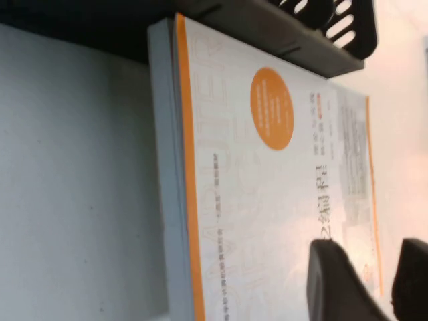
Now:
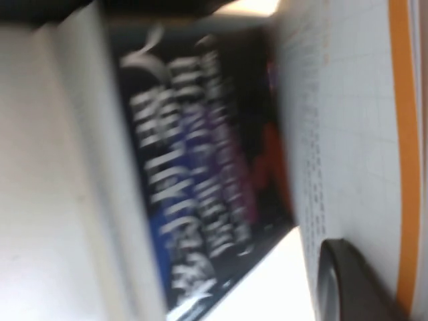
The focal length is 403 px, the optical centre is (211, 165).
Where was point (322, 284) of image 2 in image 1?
on the gripper
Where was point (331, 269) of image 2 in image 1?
on the gripper
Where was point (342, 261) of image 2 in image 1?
on the gripper
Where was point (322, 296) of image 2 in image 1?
on the gripper
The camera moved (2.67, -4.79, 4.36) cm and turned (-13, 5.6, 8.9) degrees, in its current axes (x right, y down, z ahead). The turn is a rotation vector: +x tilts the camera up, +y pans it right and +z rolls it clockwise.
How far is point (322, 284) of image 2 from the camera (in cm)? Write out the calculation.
Match in image 1: it moves with the camera, so can't triangulate
Estimated depth ≈ 11.0 cm
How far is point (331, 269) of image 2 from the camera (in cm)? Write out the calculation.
Match in image 1: it moves with the camera, so can't triangulate
Estimated depth ≈ 9.7 cm
